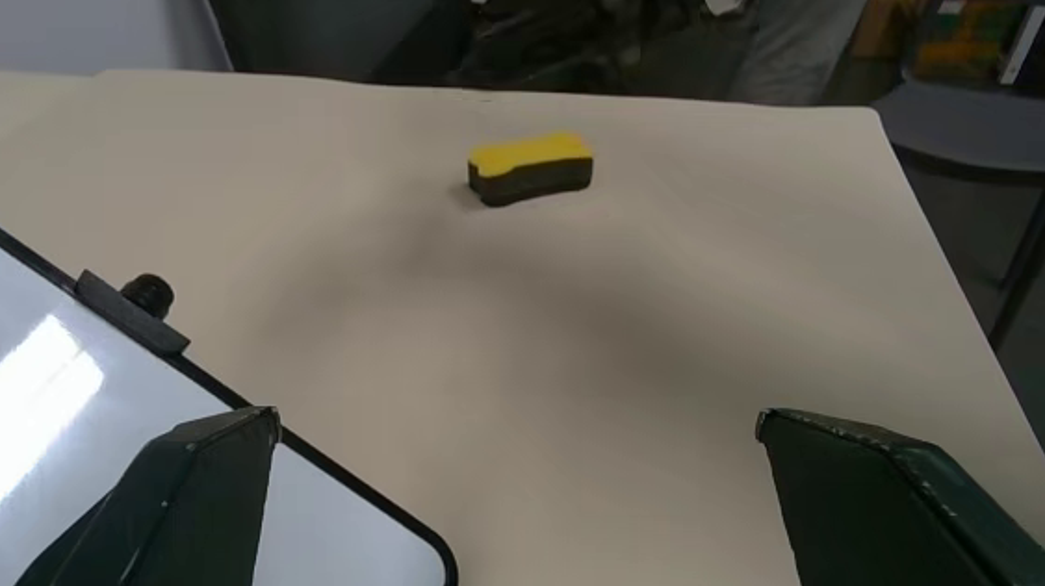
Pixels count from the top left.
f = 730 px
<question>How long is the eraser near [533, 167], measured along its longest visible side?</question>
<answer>7.7 cm.</answer>
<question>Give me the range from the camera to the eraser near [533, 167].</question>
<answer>43.8 cm.</answer>
